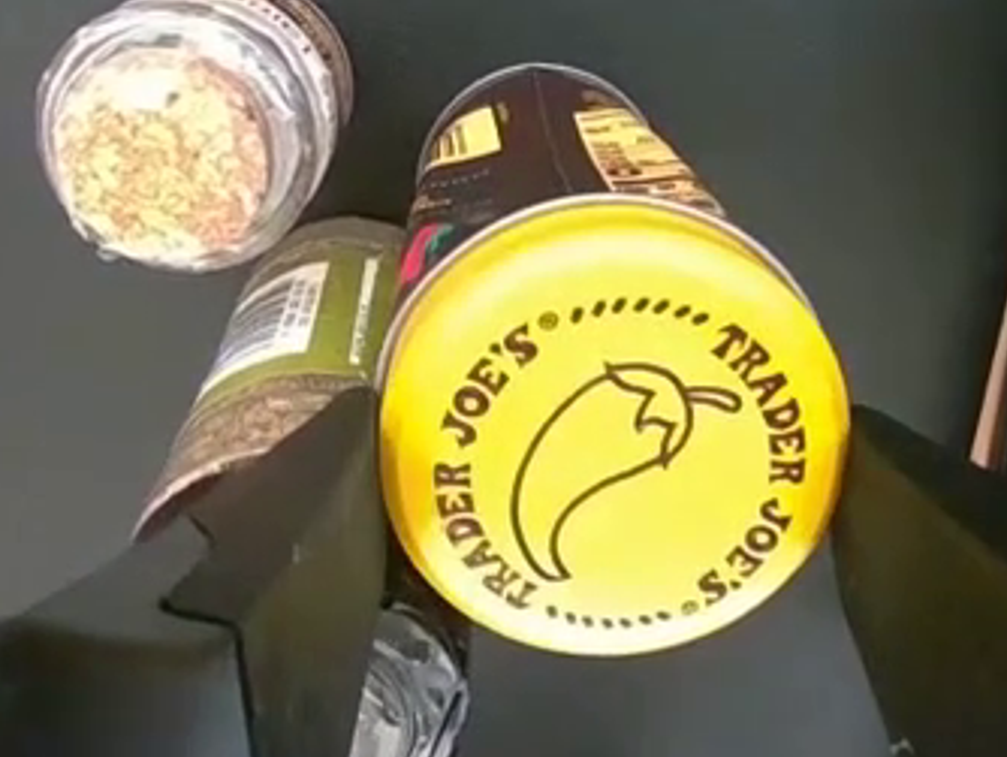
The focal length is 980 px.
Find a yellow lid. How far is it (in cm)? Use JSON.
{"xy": [619, 399], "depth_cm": 9.7}
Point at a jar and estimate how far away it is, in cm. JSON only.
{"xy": [197, 88], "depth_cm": 13.3}
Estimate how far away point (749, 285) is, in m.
0.095
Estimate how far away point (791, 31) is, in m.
0.192
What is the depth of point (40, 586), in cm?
22.6
